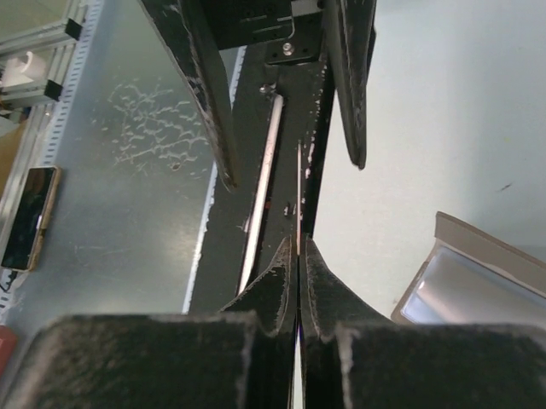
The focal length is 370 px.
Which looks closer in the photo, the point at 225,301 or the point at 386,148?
the point at 386,148

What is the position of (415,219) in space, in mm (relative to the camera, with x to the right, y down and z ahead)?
(128, 13, 321)

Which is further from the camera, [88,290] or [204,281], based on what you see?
[88,290]

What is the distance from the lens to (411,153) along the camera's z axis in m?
0.338

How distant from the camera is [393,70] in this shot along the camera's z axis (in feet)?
1.212

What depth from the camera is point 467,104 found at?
324 millimetres

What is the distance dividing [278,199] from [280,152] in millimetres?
54

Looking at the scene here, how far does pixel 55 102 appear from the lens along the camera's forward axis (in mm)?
671

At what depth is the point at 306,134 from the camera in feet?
1.311

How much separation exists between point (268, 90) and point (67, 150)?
37.1 centimetres

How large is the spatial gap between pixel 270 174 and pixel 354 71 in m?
0.281

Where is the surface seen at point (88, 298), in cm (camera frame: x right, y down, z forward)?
(-24.0, 12.3, 49.8)

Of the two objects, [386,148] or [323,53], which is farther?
[323,53]

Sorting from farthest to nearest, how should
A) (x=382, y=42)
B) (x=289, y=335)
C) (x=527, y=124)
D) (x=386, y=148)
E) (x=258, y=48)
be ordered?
(x=258, y=48)
(x=382, y=42)
(x=386, y=148)
(x=527, y=124)
(x=289, y=335)

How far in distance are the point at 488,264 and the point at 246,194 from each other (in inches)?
9.79

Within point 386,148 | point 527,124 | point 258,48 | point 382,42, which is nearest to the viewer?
point 527,124

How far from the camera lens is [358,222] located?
347 millimetres

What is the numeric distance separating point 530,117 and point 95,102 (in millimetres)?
599

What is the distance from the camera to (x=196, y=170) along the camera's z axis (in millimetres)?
461

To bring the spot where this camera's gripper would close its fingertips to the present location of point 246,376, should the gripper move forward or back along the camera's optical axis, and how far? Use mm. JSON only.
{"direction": "back", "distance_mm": 116}

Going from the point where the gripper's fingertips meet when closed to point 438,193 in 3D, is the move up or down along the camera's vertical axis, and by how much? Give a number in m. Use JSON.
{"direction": "up", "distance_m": 0.026}

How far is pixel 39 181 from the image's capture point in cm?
60.4

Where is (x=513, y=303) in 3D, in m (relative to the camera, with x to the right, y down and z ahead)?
(0.184, 0.076, 0.266)

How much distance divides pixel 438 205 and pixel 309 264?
0.245m

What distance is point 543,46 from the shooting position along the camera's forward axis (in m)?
0.303

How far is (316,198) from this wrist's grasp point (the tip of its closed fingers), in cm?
23.1

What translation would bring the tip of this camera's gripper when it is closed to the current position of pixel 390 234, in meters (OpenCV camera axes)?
(0.097, 0.011, 0.180)
